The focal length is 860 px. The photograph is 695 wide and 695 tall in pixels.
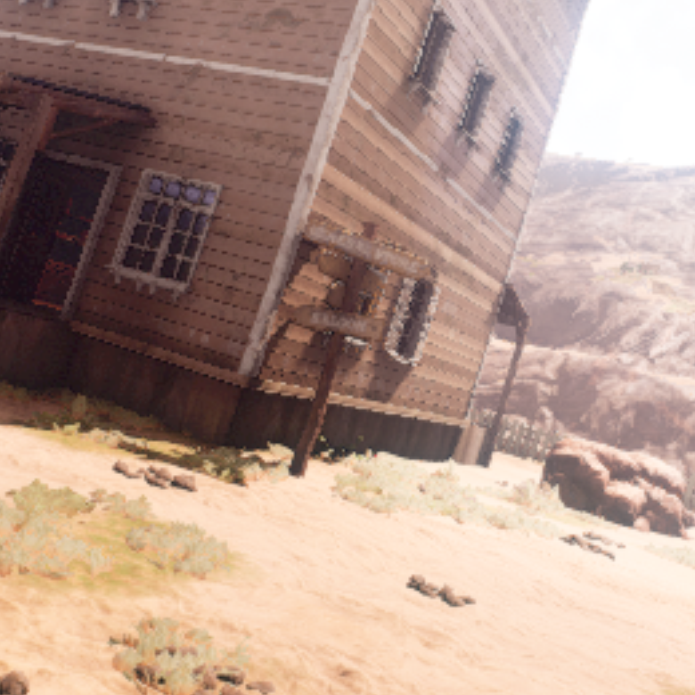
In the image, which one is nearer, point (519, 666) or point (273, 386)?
point (519, 666)

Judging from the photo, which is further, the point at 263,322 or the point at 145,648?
the point at 263,322

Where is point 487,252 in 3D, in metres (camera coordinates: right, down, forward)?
(2.88, -1.95, 16.86)

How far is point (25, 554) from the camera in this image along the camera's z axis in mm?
5479

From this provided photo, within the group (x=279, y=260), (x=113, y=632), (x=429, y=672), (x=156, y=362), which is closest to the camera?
(x=113, y=632)

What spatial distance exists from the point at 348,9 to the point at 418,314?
18.1 feet

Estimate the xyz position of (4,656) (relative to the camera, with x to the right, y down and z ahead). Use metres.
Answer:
(-1.50, 1.36, 4.17)

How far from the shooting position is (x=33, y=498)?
6647 millimetres

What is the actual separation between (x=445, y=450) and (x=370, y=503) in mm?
8190

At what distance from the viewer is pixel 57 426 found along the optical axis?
9.64 meters

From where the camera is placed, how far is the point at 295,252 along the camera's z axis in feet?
36.9

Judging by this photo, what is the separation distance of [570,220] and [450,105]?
3741 cm

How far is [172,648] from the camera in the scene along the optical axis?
4.55m

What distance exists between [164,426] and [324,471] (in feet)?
7.12

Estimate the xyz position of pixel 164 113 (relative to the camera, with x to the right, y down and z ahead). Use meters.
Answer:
(-2.55, -3.40, 12.52)

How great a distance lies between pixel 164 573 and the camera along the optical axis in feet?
19.6

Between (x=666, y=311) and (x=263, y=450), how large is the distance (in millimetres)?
25316

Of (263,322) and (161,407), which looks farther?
(161,407)

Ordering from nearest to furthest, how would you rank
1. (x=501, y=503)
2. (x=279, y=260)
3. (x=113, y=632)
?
(x=113, y=632)
(x=279, y=260)
(x=501, y=503)

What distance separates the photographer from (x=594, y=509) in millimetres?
15762

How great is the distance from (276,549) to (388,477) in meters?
5.33

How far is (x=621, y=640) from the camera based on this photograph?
7533mm

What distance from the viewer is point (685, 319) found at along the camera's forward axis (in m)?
32.2
